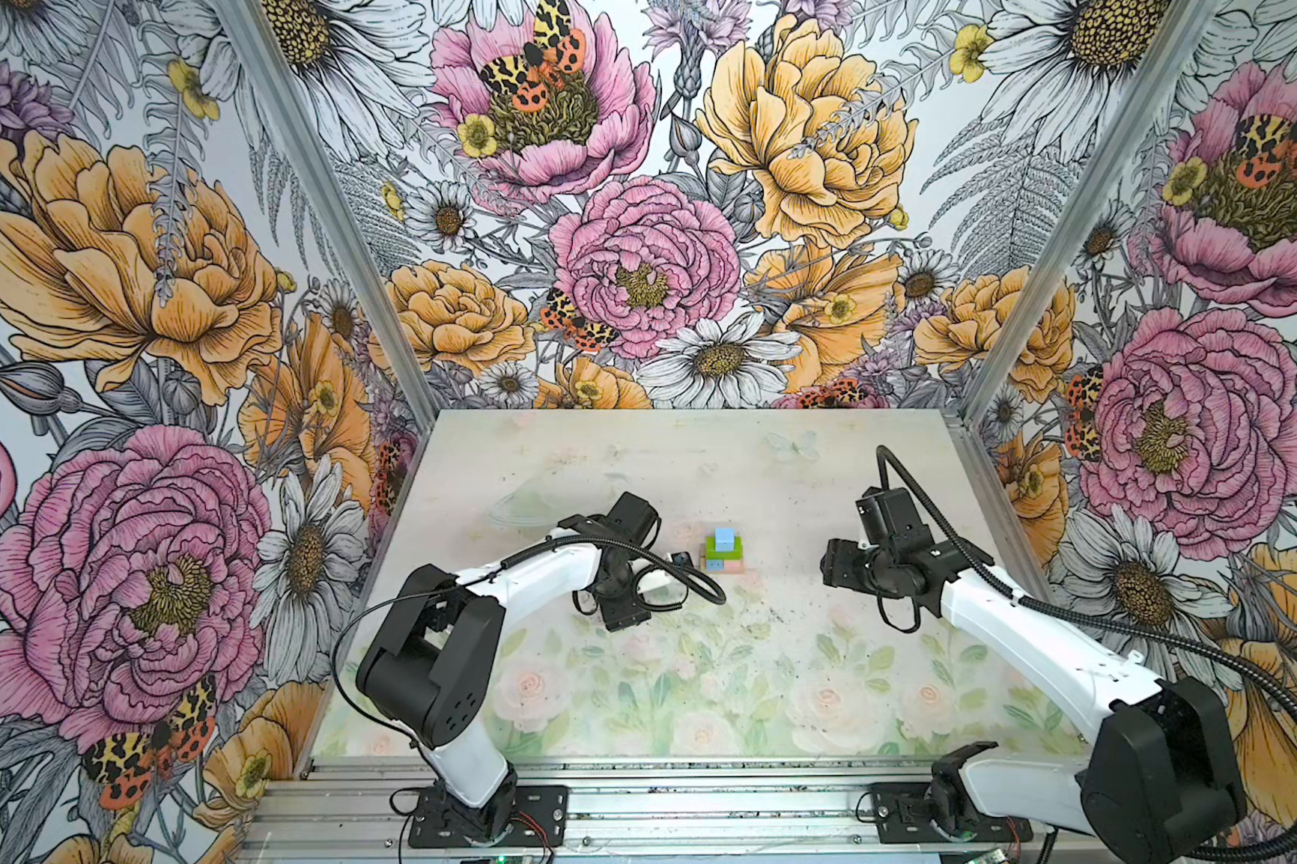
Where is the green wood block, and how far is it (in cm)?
(711, 552), 94.9 cm
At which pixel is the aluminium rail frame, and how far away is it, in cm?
(668, 807), 77.9 cm
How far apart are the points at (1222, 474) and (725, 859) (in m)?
0.793
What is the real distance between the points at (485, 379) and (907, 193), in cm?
86.3
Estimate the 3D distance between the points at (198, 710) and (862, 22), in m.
1.189
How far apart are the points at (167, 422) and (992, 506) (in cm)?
128.3
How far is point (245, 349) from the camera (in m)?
0.736
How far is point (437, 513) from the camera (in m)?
1.057
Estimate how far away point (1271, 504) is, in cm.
65.5
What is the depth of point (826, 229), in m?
0.966
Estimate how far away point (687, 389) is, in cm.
122.5
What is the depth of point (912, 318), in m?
1.099
